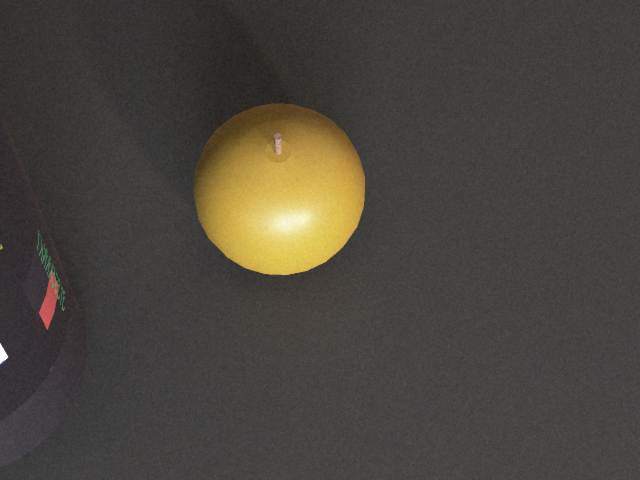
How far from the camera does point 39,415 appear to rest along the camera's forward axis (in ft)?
1.449

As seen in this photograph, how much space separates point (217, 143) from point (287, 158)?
0.027 meters

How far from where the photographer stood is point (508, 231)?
49.6cm

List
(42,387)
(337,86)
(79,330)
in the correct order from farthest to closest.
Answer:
(337,86) → (79,330) → (42,387)

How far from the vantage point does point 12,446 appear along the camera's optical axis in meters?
0.445

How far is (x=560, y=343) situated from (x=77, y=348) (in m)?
0.168

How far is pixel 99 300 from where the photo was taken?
482 millimetres

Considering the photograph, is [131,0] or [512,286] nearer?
[512,286]

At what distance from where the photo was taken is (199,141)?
51.0 centimetres

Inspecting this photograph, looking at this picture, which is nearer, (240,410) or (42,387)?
(42,387)

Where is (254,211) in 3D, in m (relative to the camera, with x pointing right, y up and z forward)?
(-0.022, 0.009, 0.444)

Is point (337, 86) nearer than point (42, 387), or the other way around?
point (42, 387)

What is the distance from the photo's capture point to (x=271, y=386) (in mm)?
470

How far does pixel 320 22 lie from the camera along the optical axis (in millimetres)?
533

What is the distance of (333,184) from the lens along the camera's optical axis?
0.448 metres

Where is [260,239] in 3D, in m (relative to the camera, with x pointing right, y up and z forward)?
(-0.020, 0.000, 0.447)

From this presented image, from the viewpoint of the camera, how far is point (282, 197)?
0.442 metres

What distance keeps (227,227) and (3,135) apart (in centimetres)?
12.1

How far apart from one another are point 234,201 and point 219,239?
0.018 meters

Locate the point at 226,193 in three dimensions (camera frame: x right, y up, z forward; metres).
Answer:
(-0.031, 0.015, 0.447)

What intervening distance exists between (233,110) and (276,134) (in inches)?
3.24

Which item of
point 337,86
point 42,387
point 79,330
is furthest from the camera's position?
point 337,86

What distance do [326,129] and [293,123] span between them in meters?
0.012
